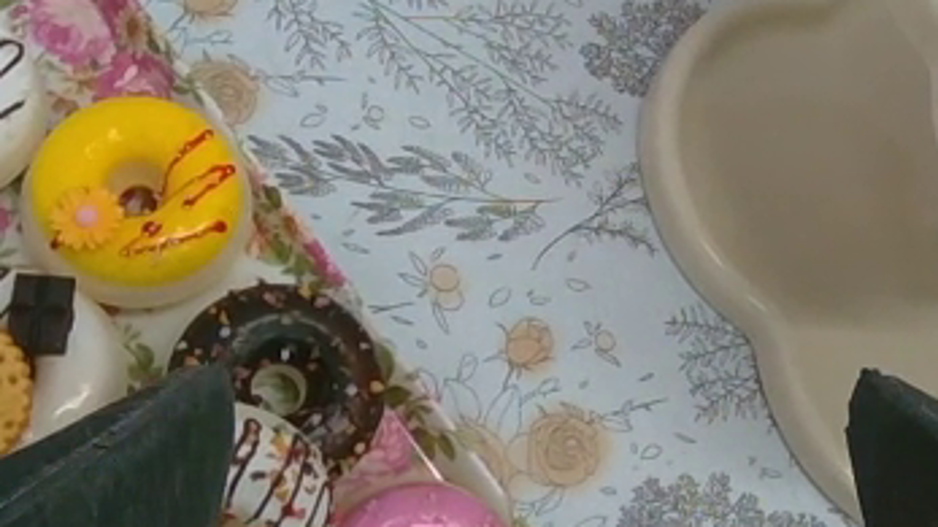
Q1. If I stand where the camera is, which way do I move my hand to go from the chocolate donut at (298, 355) to the yellow donut at (136, 198), right or left?
A1. left

Q2. A vertical partition drawn in the image halfway between the chocolate donut at (298, 355) and the yellow donut at (136, 198) splits the picture in two. Which part holds the yellow donut at (136, 198): left or right?
A2. left

Q3. Looking from the bottom of the picture upward, is the chocolate donut at (298, 355) seen later than the yellow donut at (136, 198)?
A3. no

